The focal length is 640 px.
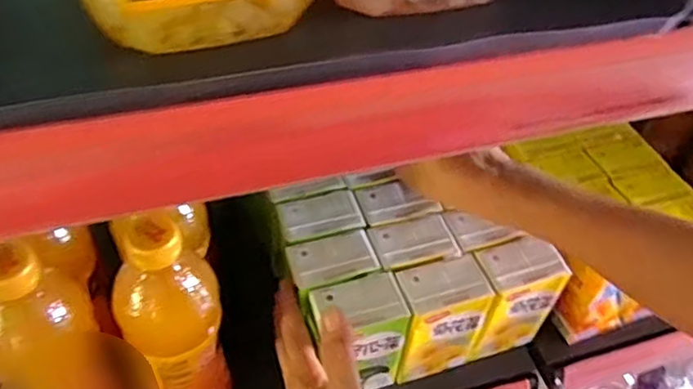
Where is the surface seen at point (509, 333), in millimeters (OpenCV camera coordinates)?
(135, 116, 531)

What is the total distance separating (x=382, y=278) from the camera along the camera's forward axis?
47.3 centimetres

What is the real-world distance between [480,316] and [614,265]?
0.12 metres

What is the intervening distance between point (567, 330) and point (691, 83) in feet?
1.02

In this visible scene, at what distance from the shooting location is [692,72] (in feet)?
1.02

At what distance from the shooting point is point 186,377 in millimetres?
425

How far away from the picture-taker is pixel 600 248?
16.50 inches

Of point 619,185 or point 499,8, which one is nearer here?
point 499,8

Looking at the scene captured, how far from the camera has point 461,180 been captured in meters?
0.46

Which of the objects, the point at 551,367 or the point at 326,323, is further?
the point at 551,367

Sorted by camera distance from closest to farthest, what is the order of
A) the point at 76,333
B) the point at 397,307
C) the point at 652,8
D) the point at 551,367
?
the point at 652,8, the point at 76,333, the point at 397,307, the point at 551,367

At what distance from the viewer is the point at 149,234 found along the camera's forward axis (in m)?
0.36

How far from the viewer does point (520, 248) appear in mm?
499

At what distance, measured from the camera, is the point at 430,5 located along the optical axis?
0.895 ft

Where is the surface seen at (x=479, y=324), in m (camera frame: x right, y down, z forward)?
(0.104, 0.102, 0.500)

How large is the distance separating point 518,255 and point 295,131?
25.8cm

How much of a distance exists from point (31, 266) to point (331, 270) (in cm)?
20.6

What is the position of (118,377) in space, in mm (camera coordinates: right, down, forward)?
(-153, 123, 428)

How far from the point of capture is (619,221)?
411 millimetres

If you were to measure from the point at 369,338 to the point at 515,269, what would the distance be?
0.12 meters

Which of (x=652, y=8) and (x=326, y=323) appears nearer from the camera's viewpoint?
(x=652, y=8)

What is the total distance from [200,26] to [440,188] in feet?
0.87

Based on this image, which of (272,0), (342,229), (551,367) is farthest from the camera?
(551,367)
